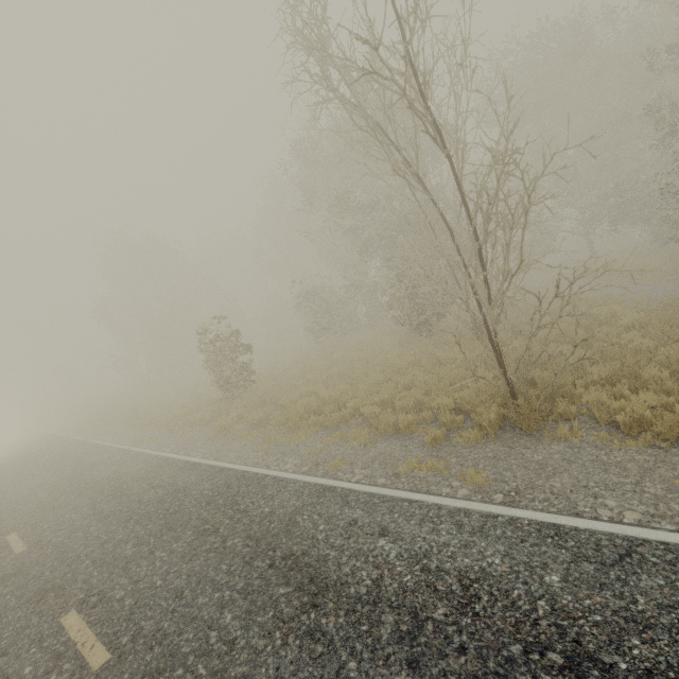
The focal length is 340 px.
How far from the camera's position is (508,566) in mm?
3613

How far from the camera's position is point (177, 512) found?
21.9 ft

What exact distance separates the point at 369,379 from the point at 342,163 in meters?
14.6

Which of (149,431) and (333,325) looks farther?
(333,325)

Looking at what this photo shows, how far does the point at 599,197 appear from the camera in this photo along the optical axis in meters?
20.9

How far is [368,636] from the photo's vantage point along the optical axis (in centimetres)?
328

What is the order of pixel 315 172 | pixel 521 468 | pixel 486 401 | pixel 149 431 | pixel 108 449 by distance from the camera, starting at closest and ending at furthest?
pixel 521 468
pixel 486 401
pixel 108 449
pixel 149 431
pixel 315 172

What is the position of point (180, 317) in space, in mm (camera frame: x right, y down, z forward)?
(-14154, -1941, 30297)

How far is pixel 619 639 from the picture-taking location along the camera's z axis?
2.71m

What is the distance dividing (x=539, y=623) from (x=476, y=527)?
1.29 m

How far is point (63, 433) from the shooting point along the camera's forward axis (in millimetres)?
19906

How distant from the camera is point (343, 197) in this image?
16.5 meters

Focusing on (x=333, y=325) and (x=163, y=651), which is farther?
(x=333, y=325)

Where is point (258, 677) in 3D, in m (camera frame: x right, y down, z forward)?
(-0.76, 3.18, 3.19)

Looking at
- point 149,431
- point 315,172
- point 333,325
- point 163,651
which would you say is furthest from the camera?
point 333,325

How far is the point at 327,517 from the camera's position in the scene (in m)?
5.27

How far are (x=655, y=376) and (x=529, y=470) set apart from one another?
3483 mm

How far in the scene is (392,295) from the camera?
54.9 ft

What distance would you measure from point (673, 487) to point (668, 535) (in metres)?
1.07

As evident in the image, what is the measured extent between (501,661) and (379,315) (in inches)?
852

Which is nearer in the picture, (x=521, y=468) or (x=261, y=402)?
(x=521, y=468)

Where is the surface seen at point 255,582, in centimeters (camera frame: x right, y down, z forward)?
(-108, 311, 434)

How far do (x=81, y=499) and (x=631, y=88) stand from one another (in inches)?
1299
